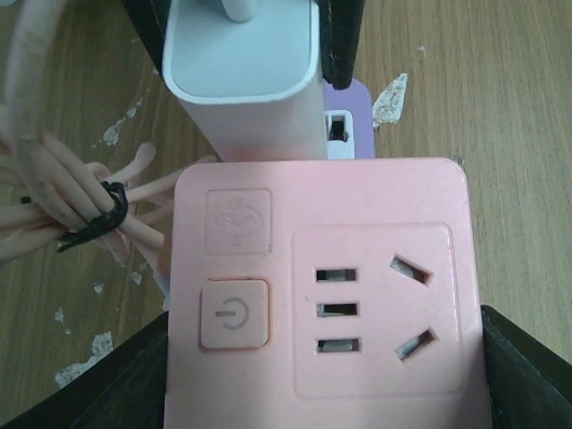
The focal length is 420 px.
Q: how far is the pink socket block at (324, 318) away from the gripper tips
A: 2.0 cm
